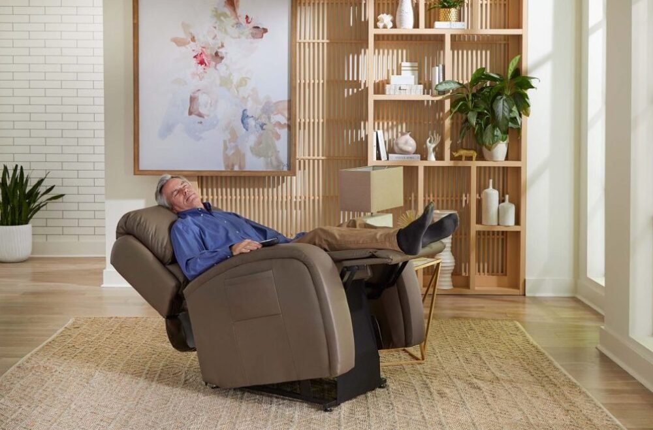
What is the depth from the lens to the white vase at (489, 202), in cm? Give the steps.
Edge pixels: (490, 178), (490, 225)
Actual size across the view ≈ 36.2 cm
Size in pixels = 225 - 178 = 47 px
Focal length ≈ 780 px
Distance from the camera = focal length * actual size / size in pixels = 780 * 36.2 / 47 = 600.8 cm
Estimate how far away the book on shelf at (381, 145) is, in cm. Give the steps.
Edge pixels: (379, 129), (382, 160)
Actual size across the view ≈ 24.2 cm
Size in pixels = sqrt((382 - 379)^2 + (160 - 129)^2) = 31 px
Distance from the camera = focal length * actual size / size in pixels = 780 * 24.2 / 31 = 608.9 cm
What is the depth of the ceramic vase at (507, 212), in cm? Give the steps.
Edge pixels: (506, 194), (506, 226)
Actual size across the view ≈ 24.7 cm
Size in pixels = 226 - 194 = 32 px
Distance from the camera = focal length * actual size / size in pixels = 780 * 24.7 / 32 = 602.1 cm
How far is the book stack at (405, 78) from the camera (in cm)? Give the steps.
Edge pixels: (385, 88), (423, 88)
Actual size across the view ≈ 30.3 cm
Size in pixels = 423 - 385 = 38 px
Distance from the camera = focal length * actual size / size in pixels = 780 * 30.3 / 38 = 621.9 cm
